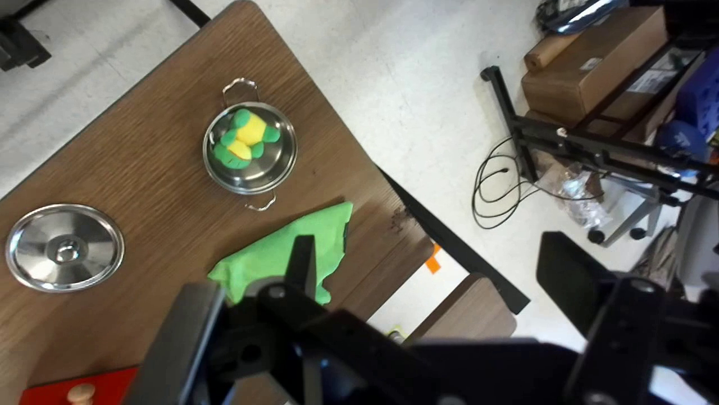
Prompt: Tell me the distance from the viewpoint to the green cloth near <260, 260>.
(a) 231 millimeters
(b) 481 millimeters
(c) 111 millimeters
(d) 1000 millimeters
Response: (b) 481 millimeters

Prompt: The metal pot near <253, 180> and the shiny lid near <66, 245>: distance?
(a) 303 millimeters
(b) 119 millimeters
(c) 190 millimeters
Response: (c) 190 millimeters

Prompt: For a two-finger grasp, how wide is the metal pot near <253, 180>?
(a) 95 millimeters
(b) 273 millimeters
(c) 161 millimeters
Response: (a) 95 millimeters

